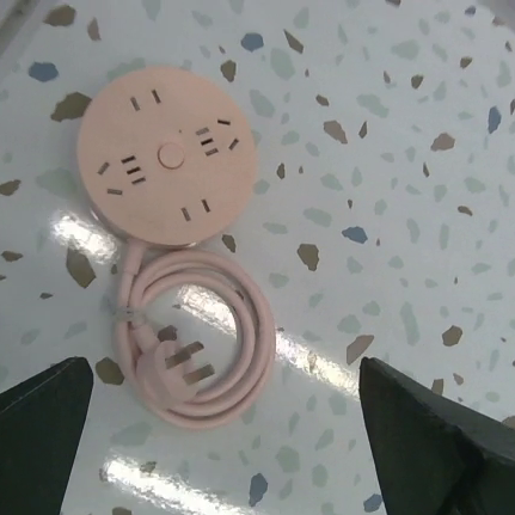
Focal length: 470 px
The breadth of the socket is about 9.9 centimeters.
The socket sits 25.9 centimeters from the camera.
